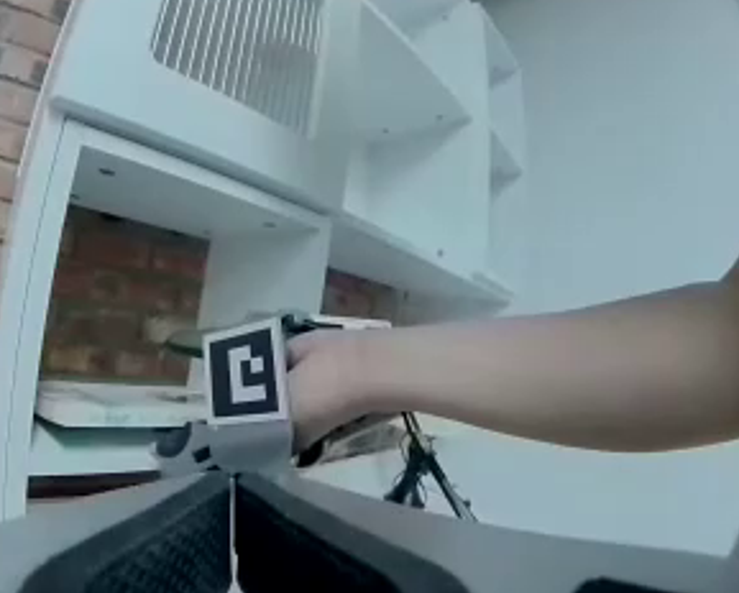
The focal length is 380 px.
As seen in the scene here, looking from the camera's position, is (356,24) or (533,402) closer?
(533,402)

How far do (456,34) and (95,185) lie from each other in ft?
2.745

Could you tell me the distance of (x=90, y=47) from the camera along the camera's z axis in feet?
0.617

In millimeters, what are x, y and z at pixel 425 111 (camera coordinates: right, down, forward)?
(125, -359, 746)

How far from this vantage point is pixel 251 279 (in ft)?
1.513

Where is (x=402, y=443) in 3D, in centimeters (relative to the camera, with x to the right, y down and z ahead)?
(9.4, 36.2, 96.4)

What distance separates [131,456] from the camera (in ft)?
0.834

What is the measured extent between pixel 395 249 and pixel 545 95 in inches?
43.99

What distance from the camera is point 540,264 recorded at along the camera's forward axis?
121.1 centimetres

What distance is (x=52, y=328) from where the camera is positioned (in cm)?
41.3

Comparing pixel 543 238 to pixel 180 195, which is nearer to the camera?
pixel 180 195

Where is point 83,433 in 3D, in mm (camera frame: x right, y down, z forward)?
(-235, 123, 256)

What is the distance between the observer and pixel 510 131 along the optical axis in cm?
98.5

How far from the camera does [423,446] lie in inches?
35.20

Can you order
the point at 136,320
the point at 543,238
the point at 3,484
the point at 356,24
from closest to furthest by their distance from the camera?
the point at 3,484 → the point at 356,24 → the point at 136,320 → the point at 543,238

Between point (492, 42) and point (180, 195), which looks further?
point (492, 42)

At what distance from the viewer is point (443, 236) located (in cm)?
77.8

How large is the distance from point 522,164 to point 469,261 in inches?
15.86

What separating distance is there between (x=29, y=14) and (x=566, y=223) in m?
1.395

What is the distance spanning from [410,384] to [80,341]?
0.491 metres

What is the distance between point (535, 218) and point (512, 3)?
2.928 feet

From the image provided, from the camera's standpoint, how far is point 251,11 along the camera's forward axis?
1.024 ft

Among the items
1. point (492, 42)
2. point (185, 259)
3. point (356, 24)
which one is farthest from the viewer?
point (492, 42)
